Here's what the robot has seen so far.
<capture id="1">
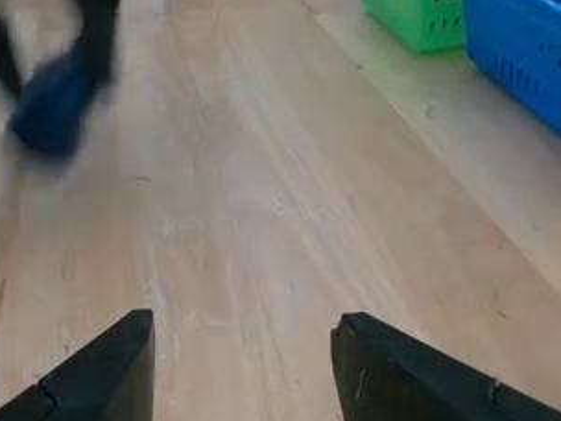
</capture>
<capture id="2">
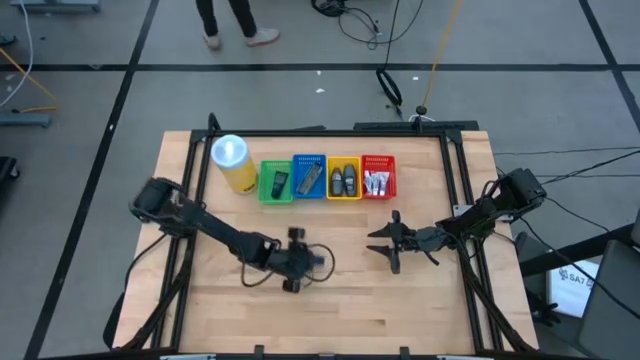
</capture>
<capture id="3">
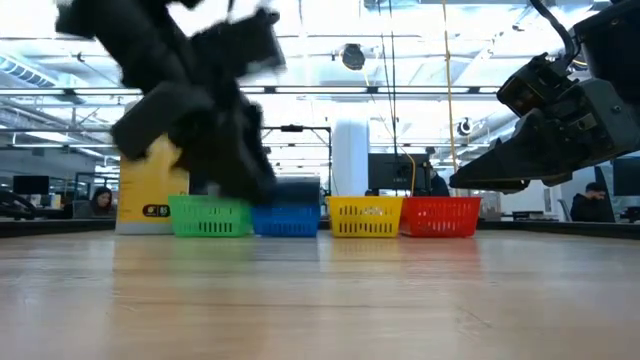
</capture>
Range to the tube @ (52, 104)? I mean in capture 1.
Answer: It's 23.1 centimetres away.
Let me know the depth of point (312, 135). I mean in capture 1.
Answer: Approximately 29.7 centimetres.
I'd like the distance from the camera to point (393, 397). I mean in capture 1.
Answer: It's about 8.5 centimetres away.
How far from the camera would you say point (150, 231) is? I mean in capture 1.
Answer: Estimated at 24.0 centimetres.
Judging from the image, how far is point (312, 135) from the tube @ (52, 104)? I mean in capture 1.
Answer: It comes to 12.5 centimetres.
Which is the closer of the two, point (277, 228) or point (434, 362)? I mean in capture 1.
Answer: Point (434, 362), I think.
